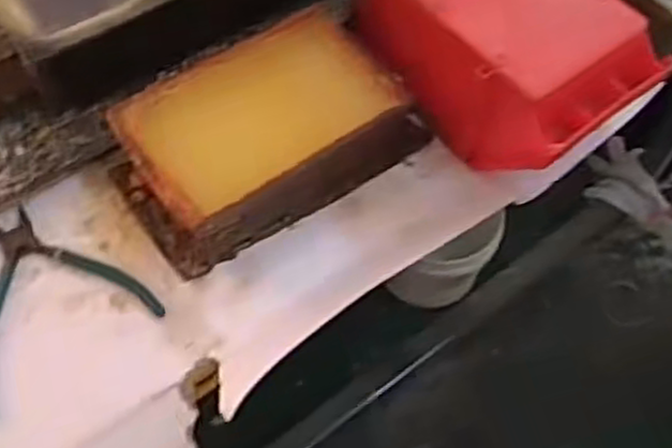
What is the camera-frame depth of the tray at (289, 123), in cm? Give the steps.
Opposite edges: (130, 206), (383, 66)
True span across the line of sight: about 22.8 cm
Span in pixels = sqrt((383 - 130)^2 + (206 - 66)^2) = 289 px
Focal length: about 780 px
Distance = focal length * true span / span in pixels = 780 * 22.8 / 289 = 61.5 cm
